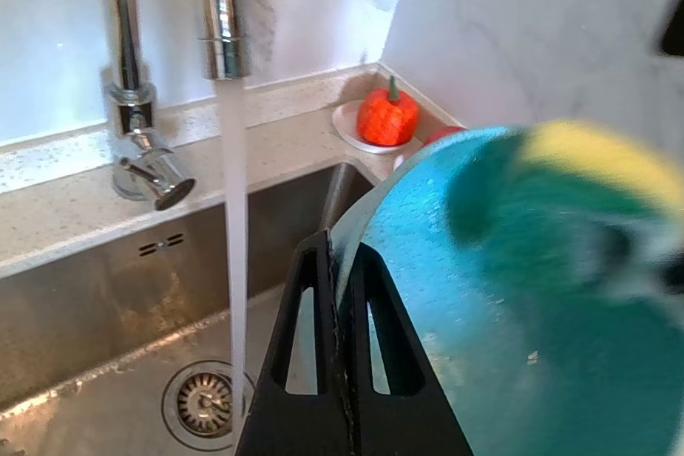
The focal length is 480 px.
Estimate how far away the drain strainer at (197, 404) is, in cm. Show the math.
Actual span ≈ 10.8 cm
Edge pixels: (197, 362), (197, 449)
Span in pixels = 449 - 362 = 87 px
Depth = focal length · actual span / span in pixels = 480 · 10.8 / 87 = 59.6 cm
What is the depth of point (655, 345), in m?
0.136
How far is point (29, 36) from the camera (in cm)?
38.4
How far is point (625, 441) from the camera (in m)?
0.130
